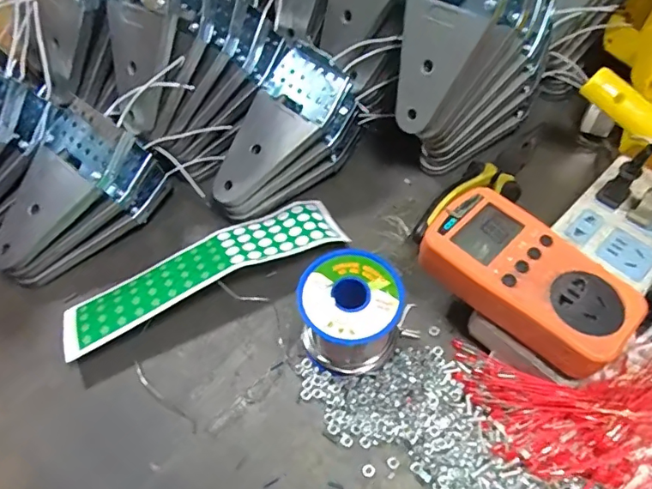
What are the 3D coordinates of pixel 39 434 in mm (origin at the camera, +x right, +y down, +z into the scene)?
(-192, 128, 336)

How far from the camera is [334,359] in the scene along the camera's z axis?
340 mm

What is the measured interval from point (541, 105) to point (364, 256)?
0.972 ft

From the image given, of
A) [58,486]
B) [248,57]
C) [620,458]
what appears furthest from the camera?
[248,57]

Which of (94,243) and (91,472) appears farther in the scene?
(94,243)

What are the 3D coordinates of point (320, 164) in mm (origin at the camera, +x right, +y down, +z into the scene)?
(-5, -69, 429)

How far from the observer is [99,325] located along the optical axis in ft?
1.18

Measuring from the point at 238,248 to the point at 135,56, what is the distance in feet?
0.53

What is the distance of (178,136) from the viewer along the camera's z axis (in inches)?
16.50

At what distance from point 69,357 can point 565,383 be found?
12.77 inches

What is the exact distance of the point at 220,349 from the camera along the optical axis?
1.188 ft

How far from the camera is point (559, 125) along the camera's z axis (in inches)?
19.30

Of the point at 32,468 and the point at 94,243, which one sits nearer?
the point at 32,468

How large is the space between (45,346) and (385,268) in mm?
256

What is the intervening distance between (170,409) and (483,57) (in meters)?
0.33

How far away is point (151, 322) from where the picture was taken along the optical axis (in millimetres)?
377

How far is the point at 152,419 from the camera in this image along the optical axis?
33.8 cm

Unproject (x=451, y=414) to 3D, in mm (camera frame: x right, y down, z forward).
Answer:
(81, 110, 322)

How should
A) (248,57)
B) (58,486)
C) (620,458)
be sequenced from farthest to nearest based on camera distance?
(248,57) → (58,486) → (620,458)

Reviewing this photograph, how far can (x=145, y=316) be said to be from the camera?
354 mm

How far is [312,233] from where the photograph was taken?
0.40m

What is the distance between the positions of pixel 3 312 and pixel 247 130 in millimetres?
239
